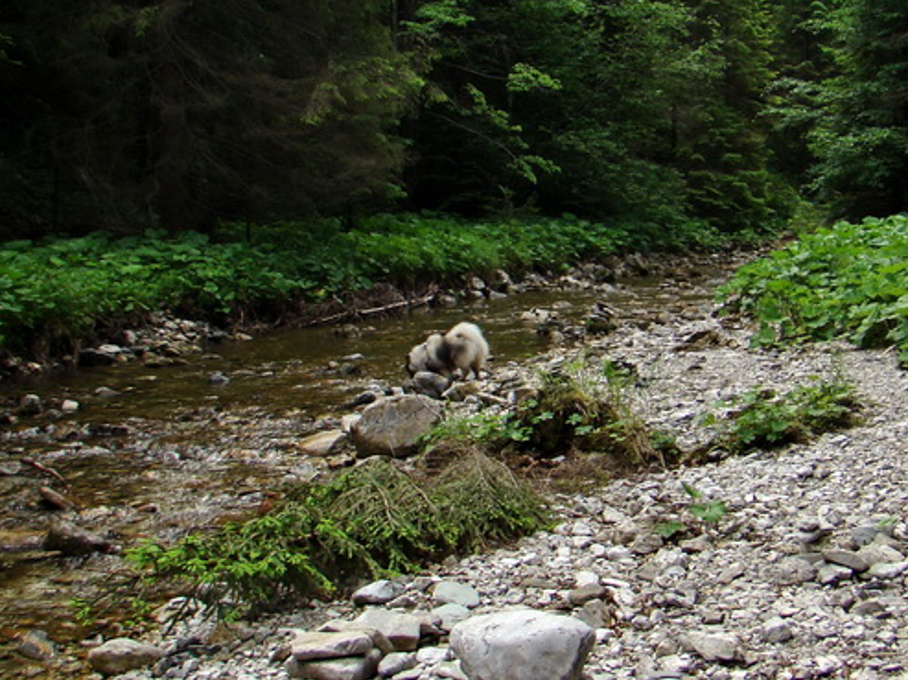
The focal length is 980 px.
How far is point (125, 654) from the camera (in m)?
3.439
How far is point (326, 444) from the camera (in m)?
6.438
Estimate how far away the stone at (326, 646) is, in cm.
323.6
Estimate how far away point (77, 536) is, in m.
4.648
